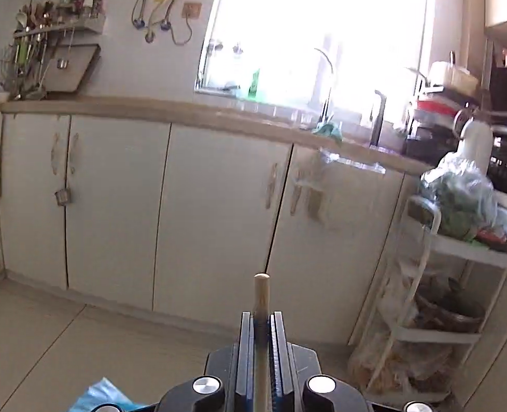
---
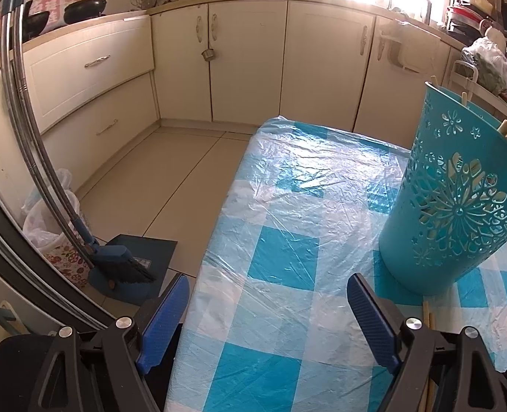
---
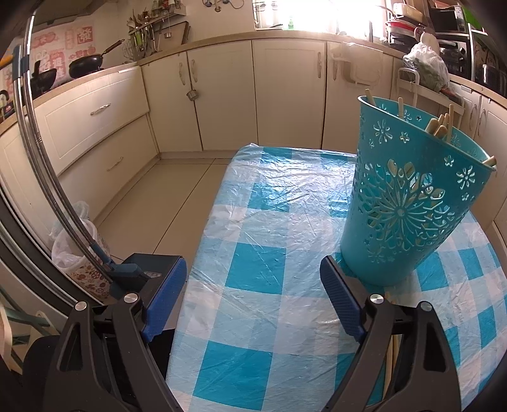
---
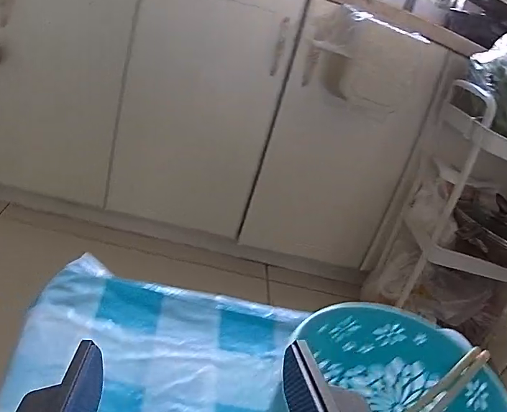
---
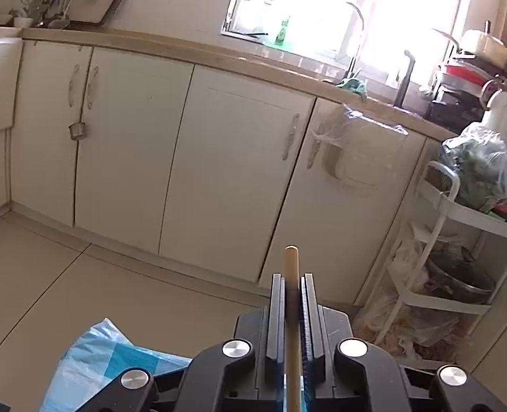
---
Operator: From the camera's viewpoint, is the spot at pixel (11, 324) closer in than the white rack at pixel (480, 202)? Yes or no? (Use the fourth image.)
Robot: yes
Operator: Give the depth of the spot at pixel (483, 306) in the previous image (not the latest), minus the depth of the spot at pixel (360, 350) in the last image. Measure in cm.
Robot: 99.4cm
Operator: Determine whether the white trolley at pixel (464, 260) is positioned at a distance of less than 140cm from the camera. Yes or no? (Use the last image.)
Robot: yes
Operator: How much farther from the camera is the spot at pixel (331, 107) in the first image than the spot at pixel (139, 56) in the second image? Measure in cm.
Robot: 57.5cm
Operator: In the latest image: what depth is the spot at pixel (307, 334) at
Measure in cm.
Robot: 8.5cm
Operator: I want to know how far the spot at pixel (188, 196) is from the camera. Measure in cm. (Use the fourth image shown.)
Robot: 113.6cm
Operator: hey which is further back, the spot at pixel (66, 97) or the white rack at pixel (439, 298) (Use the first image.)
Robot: the spot at pixel (66, 97)
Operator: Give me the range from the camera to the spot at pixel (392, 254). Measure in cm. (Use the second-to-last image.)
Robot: 106.4cm
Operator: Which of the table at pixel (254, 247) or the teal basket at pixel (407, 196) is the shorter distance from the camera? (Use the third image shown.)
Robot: the teal basket
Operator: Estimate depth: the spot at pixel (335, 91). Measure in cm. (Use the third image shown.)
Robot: 79.4cm
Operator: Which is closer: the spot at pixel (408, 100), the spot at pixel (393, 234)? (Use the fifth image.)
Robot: the spot at pixel (393, 234)
